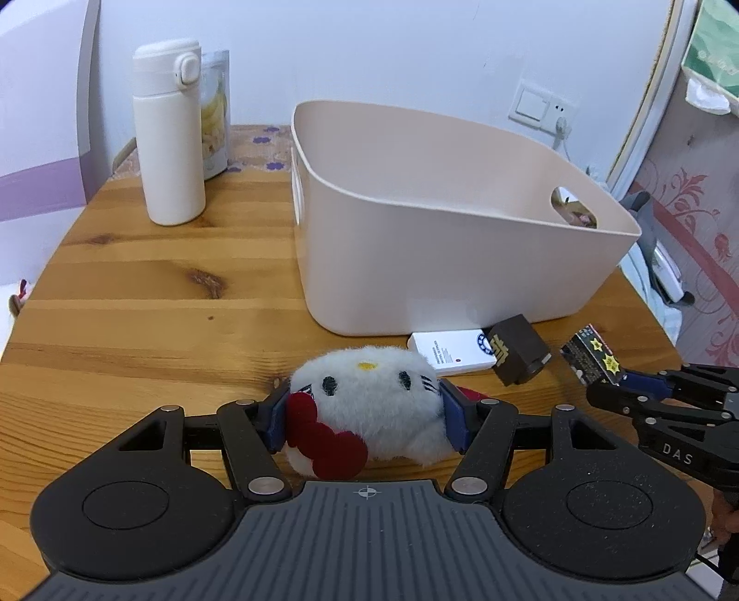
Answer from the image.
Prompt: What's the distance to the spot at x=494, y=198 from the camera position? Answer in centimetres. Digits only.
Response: 39.7

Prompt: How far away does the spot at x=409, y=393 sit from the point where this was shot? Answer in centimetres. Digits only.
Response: 12.2

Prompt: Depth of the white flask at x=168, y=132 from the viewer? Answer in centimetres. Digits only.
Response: 23.1

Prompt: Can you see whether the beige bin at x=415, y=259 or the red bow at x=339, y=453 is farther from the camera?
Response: beige bin

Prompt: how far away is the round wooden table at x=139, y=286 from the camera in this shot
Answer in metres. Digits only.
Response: 0.240

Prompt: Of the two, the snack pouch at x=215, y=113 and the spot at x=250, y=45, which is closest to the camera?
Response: snack pouch at x=215, y=113

